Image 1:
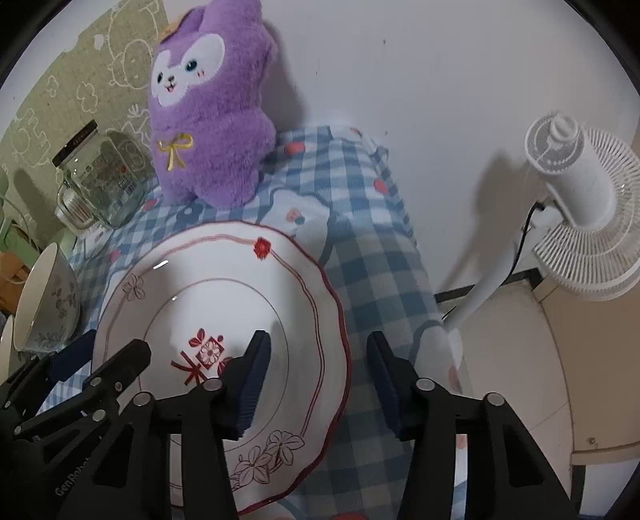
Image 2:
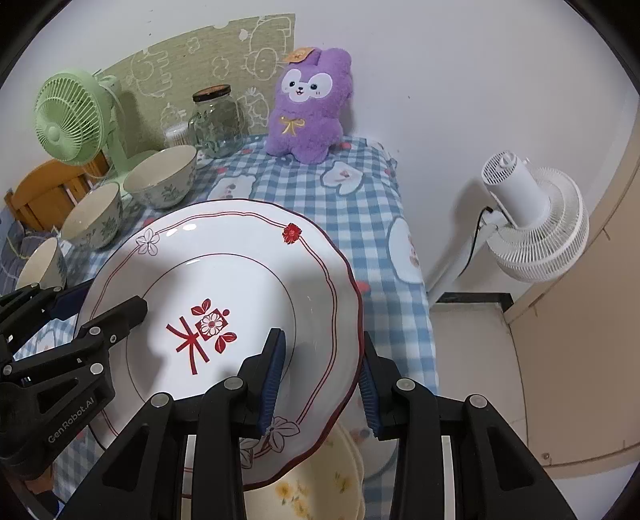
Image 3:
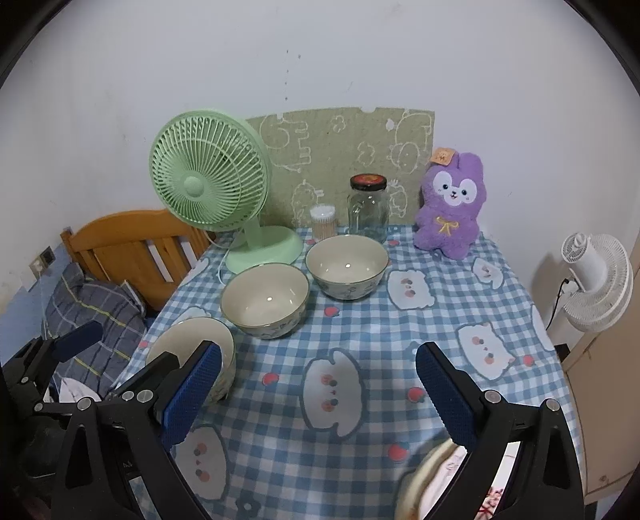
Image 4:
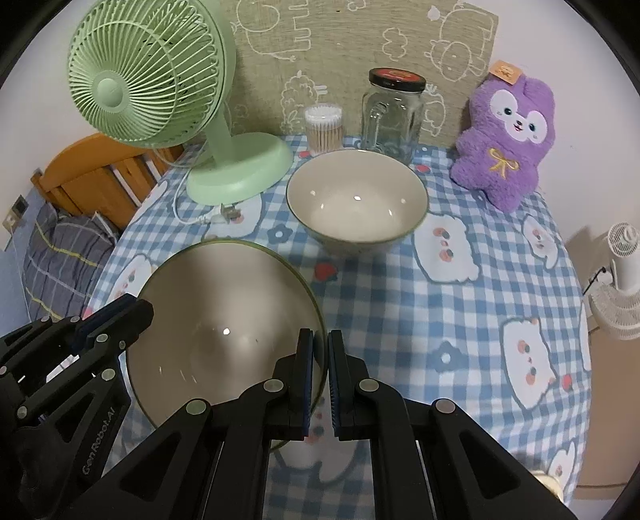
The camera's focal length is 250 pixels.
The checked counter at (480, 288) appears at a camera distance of 0.22 meters.
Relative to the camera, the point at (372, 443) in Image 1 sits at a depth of 0.10 meters.
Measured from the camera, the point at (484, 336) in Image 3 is 0.30 meters away.
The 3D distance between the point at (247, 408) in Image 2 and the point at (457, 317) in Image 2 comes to 1.20 meters.
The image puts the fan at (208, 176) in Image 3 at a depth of 0.31 meters.
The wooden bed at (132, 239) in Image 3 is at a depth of 0.66 meters.
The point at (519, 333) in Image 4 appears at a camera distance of 0.19 meters.
